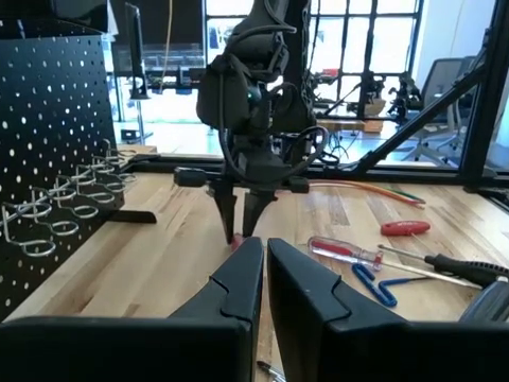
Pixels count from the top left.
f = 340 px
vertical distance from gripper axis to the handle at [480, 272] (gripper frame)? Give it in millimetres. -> 167 down
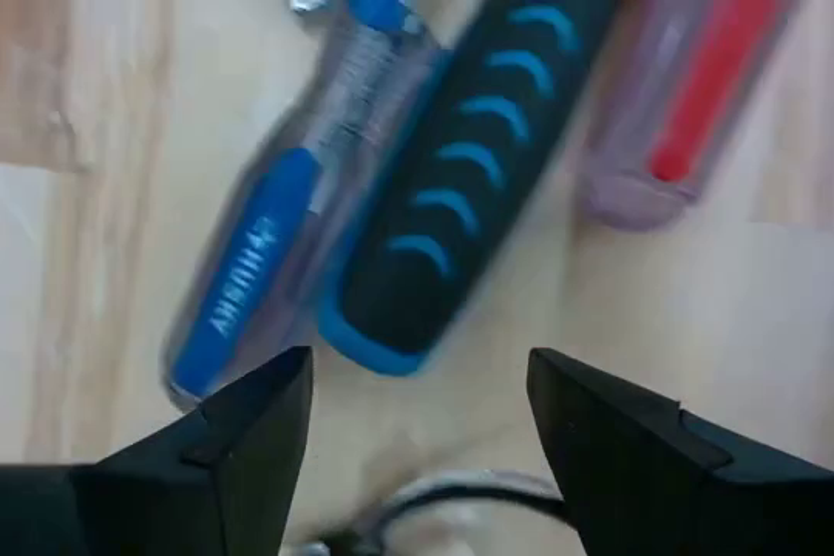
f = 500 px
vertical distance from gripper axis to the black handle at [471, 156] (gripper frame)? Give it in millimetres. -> 45 up
